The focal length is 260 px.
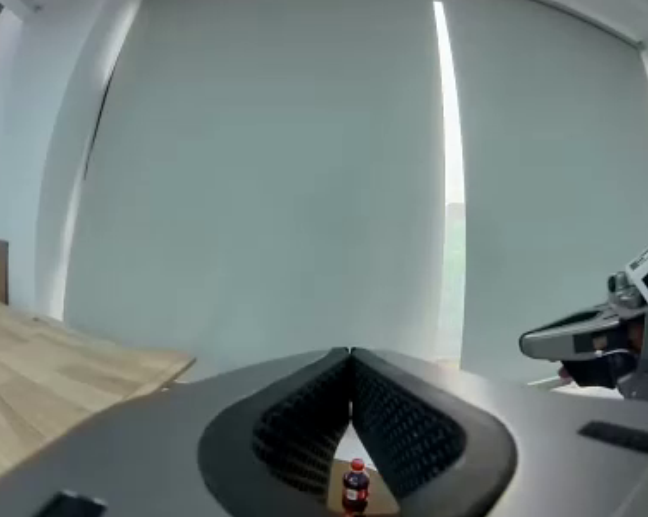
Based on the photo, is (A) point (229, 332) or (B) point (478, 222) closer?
(B) point (478, 222)

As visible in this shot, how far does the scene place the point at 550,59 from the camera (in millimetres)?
791

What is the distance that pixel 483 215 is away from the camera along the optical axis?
88.5cm

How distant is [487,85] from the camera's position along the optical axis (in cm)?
84.0

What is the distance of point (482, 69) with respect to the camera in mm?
835

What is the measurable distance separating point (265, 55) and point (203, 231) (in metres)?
0.790

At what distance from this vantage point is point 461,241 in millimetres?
905

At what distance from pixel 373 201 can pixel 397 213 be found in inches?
3.96

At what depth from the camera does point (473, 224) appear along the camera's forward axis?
2.919 ft

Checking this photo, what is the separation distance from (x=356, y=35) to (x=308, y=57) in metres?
0.244

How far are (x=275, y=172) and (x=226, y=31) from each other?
2.544 ft

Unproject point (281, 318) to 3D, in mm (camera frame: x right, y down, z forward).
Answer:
(-161, 227, 978)

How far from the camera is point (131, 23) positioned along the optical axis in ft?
3.049

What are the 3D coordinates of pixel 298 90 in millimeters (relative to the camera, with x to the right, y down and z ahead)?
(-114, -670, 907)

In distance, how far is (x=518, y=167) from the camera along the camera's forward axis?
859 millimetres
